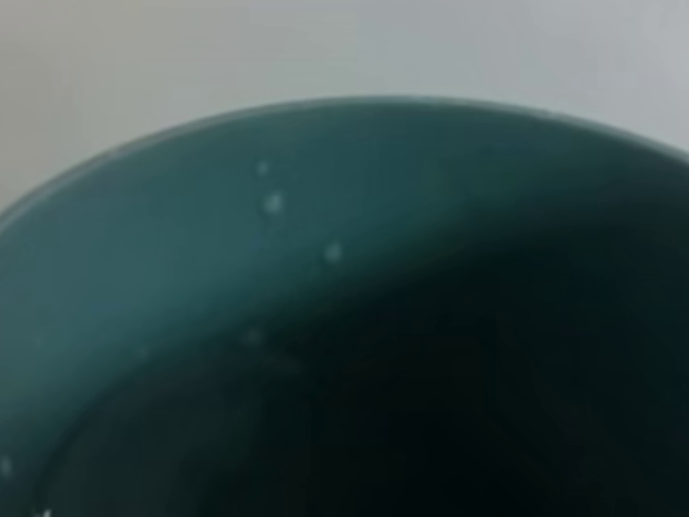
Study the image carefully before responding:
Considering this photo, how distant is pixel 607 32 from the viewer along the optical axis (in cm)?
30.6

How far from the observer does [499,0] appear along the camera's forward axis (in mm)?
305

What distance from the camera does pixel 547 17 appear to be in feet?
1.005

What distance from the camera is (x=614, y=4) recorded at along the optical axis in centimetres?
30.1

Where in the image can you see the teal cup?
(373,378)
